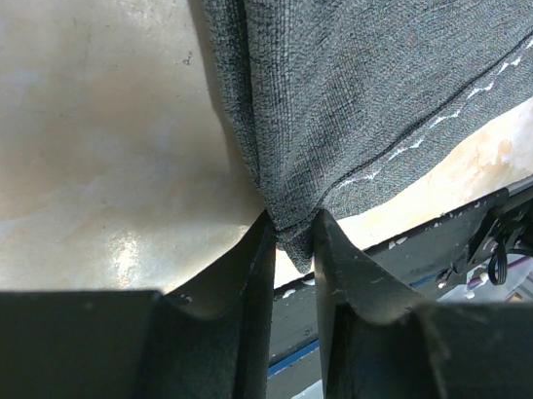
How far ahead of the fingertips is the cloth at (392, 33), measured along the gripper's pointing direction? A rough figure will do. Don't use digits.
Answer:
three centimetres
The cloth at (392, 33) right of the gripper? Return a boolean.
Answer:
true
